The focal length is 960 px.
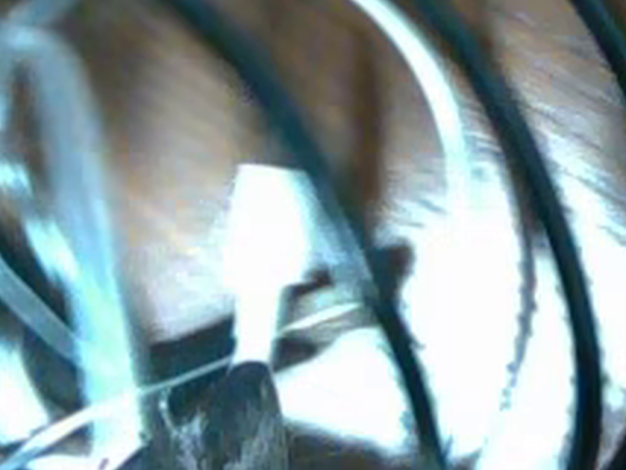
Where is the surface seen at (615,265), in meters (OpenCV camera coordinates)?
(0.043, 0.005, 0.131)

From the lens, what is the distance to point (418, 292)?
14.9 cm

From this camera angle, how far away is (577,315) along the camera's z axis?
0.135 meters

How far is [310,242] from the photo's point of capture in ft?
0.509

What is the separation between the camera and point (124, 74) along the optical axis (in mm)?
173

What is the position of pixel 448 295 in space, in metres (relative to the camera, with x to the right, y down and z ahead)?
(0.021, 0.009, 0.146)

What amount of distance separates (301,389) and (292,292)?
0.053 ft

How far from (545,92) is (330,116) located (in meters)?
0.036

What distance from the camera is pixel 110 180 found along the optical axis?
0.587 ft

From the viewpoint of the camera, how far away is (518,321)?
141mm

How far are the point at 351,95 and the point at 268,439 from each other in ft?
0.207

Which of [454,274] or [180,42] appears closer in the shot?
[454,274]

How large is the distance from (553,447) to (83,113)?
0.329 ft

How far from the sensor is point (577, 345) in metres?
0.135

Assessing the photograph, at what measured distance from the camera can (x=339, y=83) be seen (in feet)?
0.493

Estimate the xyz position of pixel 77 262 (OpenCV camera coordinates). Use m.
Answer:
(-0.041, 0.004, 0.184)

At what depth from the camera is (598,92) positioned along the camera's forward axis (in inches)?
5.04

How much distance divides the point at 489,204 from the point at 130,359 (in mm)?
75
